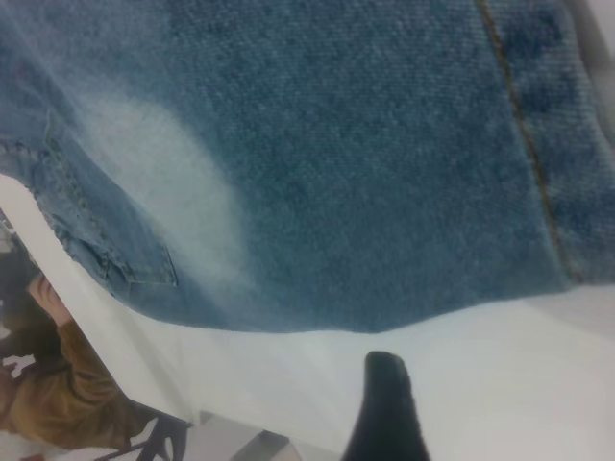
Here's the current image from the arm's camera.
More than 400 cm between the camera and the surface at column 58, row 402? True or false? false
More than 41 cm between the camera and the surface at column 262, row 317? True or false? false
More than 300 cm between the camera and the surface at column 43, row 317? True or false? false
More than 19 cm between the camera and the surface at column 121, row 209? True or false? true
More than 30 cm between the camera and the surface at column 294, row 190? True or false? false
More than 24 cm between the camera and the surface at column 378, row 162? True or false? false
